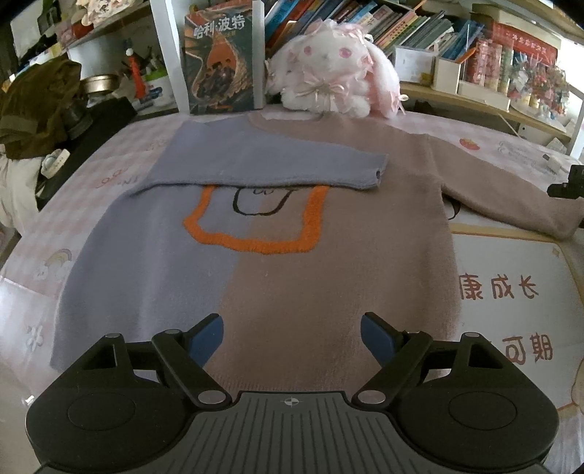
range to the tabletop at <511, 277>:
204 mm
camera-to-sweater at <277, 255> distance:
235 mm
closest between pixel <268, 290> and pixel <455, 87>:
pixel <268, 290>
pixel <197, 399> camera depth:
58 mm
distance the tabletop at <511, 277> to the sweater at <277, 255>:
232 mm
